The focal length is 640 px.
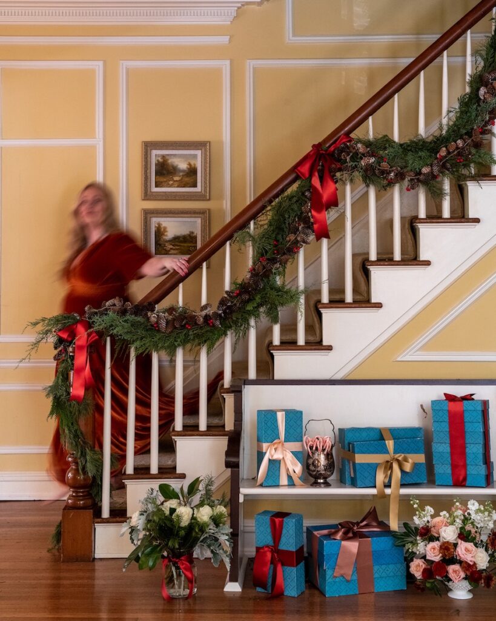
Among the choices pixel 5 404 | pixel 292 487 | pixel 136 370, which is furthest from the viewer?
pixel 5 404

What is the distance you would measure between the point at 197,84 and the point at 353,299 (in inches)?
79.0

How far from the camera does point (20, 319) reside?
437 centimetres

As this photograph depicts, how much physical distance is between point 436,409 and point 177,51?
3.03 m

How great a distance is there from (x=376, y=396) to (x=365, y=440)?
0.86ft

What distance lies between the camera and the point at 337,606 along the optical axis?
245 centimetres

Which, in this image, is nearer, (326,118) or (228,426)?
(228,426)

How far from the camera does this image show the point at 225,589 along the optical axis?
8.59 feet

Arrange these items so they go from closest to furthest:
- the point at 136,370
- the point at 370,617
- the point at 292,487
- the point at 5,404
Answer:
the point at 370,617, the point at 292,487, the point at 136,370, the point at 5,404

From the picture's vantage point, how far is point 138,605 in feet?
8.11

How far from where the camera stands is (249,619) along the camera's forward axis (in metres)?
2.31

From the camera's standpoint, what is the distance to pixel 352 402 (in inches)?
119

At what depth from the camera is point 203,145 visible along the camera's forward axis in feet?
14.4

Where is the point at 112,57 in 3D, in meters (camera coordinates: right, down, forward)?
(-0.94, -1.75, 4.45)

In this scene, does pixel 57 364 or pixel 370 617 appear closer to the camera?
pixel 370 617

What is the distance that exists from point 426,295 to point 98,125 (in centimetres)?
259

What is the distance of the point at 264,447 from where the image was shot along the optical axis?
280 centimetres

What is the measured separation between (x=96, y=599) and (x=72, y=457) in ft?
2.35

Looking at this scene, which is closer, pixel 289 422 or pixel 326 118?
pixel 289 422

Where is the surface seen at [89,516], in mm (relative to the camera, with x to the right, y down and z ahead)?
(-743, 963, 3018)

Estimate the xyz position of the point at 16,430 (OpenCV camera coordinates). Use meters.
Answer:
(-1.55, 0.80, 4.32)

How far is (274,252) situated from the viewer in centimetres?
305

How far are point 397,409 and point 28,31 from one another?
3.55 metres
